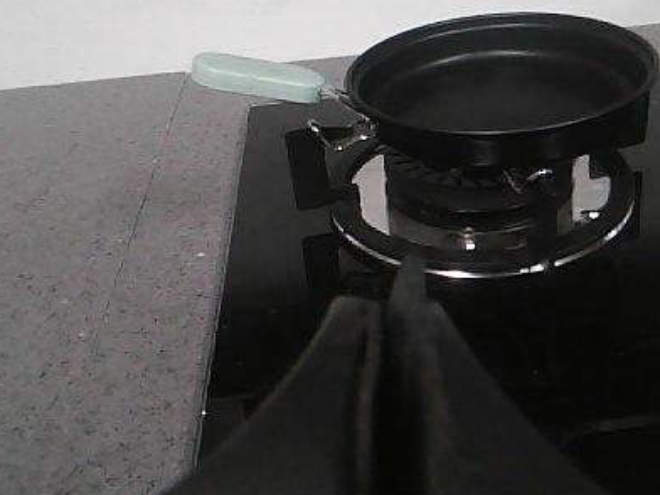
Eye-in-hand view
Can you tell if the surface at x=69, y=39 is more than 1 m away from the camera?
no
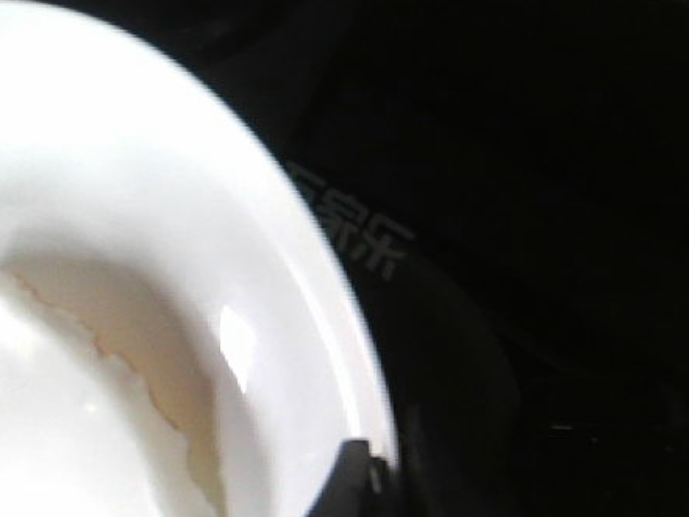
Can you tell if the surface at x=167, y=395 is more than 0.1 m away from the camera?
yes
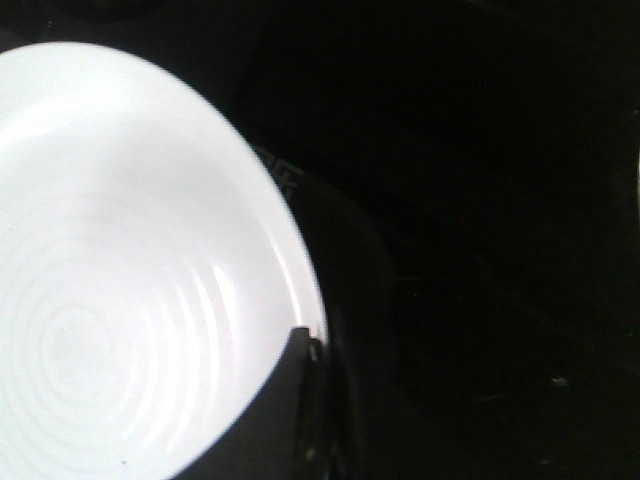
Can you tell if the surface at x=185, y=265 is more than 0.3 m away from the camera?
no
